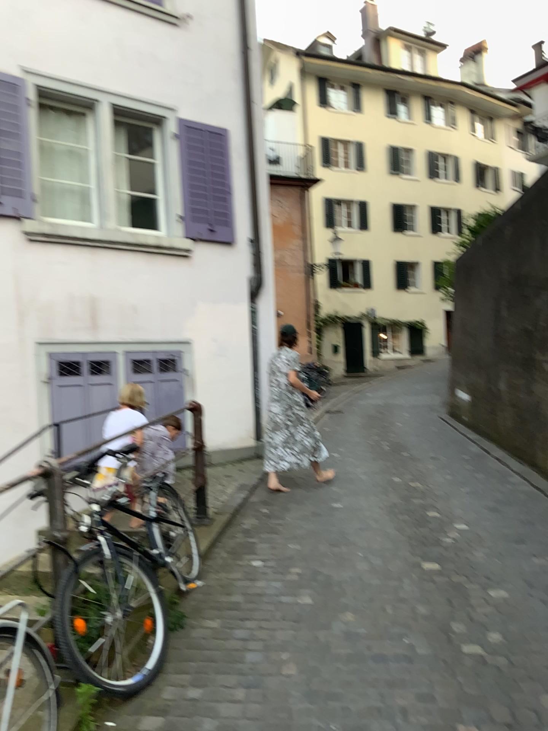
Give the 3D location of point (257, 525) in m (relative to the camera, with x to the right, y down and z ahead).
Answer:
(-0.14, 1.26, 4.72)

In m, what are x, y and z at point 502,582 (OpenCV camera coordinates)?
(1.35, 1.30, 3.59)

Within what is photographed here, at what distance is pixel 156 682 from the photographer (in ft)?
8.77

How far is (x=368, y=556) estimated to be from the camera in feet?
13.2

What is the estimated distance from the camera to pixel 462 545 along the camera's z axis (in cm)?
417

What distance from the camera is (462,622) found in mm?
3117

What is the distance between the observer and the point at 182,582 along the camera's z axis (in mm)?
3625

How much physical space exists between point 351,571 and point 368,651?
94 cm

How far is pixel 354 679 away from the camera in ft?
8.65

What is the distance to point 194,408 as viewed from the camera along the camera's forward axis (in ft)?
15.8

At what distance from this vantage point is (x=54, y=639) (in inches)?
93.8

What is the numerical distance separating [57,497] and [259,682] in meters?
1.21

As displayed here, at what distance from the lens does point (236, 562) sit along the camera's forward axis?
13.1ft

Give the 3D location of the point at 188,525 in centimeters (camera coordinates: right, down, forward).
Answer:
(-56, 105, 394)

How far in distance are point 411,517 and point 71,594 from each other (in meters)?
2.80
